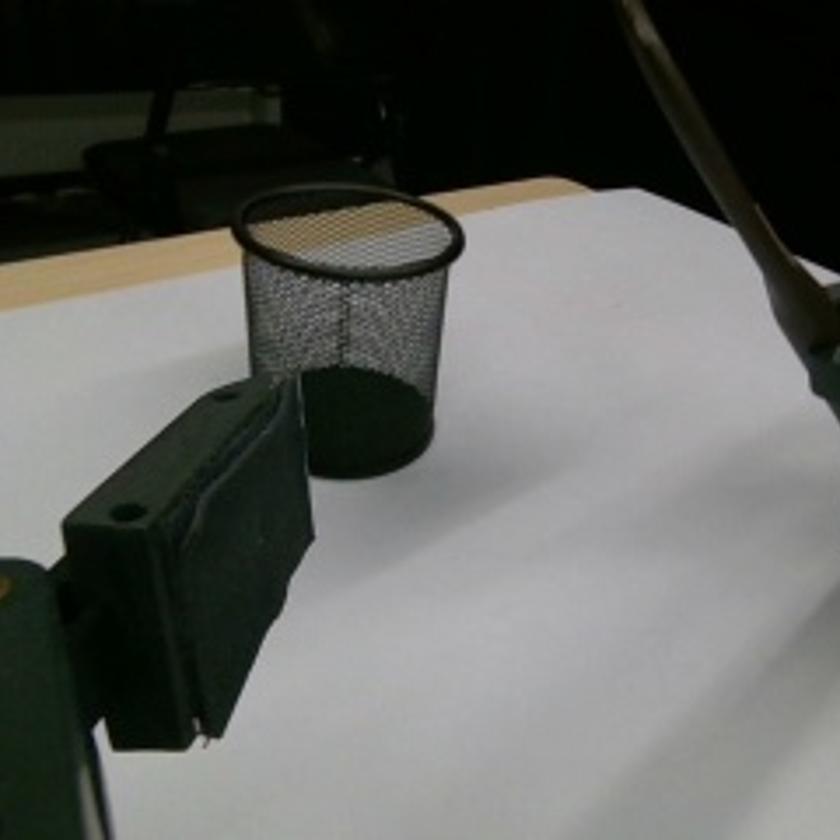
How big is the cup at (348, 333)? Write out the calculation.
Real size ≈ 12.8 cm
Endpoints: (348, 183), (348, 477)
Size in the image = 477 − 183 = 294 px
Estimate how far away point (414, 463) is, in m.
0.343
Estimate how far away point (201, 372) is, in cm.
37.2
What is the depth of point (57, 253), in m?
1.691
